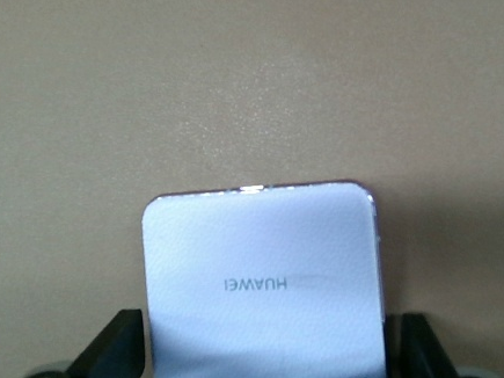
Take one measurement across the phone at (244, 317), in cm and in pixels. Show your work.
True span ≈ 7.0 cm
Edges: (149, 325), (382, 306)
Span in the image = sqrt((382 - 149)^2 + (325 - 306)^2) = 234 px
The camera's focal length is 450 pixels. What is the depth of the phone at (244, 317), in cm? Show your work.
Depth = focal length * true span / span in the image = 450 * 7.0 / 234 = 13.5 cm
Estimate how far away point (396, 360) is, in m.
0.143
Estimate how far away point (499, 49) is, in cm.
14.5
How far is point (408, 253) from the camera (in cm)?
14.6
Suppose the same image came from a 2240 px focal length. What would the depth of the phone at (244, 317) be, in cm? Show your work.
Depth = focal length * true span / span in the image = 2240 * 7.0 / 234 = 67.0 cm
